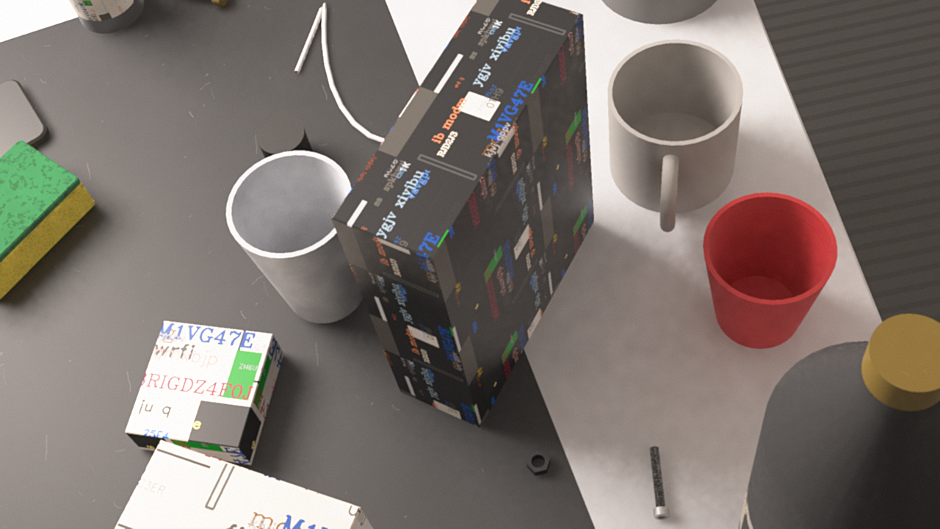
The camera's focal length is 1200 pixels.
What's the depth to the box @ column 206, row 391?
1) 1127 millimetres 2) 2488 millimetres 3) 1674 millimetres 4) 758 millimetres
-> 4)
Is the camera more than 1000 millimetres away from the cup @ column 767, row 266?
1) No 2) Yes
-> 1)
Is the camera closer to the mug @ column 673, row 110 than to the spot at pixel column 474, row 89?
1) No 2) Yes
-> 1)
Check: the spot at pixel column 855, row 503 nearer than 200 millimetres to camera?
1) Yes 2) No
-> 2)
